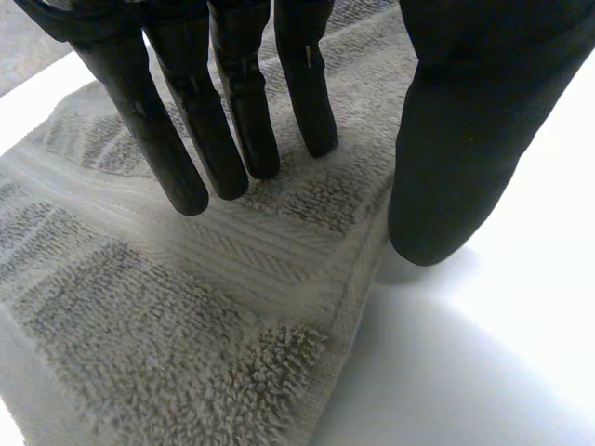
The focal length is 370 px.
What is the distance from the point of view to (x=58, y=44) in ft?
2.079

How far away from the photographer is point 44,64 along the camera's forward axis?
630 millimetres

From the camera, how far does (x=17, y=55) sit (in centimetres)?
60.3

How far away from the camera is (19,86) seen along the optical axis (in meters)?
0.613

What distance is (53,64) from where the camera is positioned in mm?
634
